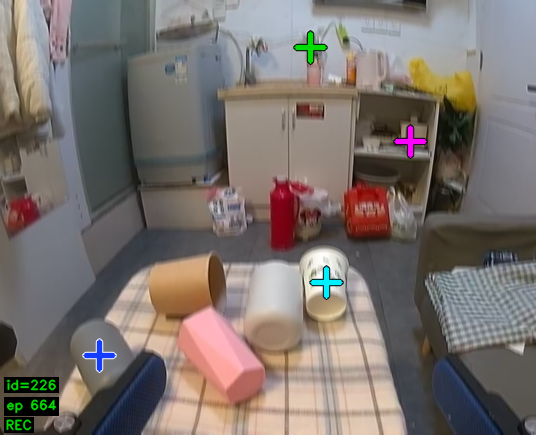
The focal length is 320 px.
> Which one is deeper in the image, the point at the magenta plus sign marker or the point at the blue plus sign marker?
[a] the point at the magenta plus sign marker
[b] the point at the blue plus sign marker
[a] the point at the magenta plus sign marker
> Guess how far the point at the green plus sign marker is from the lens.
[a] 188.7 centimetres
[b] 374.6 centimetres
[a] 188.7 centimetres
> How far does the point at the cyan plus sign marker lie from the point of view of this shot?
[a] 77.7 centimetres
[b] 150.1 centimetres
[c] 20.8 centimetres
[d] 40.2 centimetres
[d] 40.2 centimetres
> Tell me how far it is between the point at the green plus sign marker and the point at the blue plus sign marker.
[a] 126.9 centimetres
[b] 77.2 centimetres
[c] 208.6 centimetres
[c] 208.6 centimetres
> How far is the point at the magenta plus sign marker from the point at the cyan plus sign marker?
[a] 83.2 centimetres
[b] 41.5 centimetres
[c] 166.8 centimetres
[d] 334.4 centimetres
[c] 166.8 centimetres
